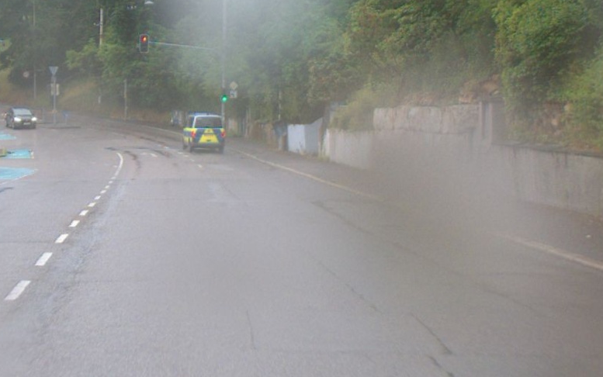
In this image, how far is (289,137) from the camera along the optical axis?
66227 mm

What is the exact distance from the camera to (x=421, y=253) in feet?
55.1

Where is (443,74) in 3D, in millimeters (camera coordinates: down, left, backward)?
(-3108, -4009, -36449)

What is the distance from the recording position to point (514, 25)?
25.3 metres

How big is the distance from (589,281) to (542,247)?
3.52m

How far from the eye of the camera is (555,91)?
24745mm

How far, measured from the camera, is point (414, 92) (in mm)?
40832

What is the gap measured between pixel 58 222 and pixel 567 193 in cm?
904

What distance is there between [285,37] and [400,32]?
79.2 feet

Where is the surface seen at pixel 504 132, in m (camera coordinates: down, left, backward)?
(-1.17, -4.34, -27.75)

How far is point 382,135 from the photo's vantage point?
4176 cm

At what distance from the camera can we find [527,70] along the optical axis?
83.0ft

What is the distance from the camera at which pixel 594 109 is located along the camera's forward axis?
71.8 feet

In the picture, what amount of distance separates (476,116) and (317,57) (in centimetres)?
2671

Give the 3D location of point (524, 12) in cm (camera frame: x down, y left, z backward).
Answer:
(-335, -439, -2547)

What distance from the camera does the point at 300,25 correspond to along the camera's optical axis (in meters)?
58.3
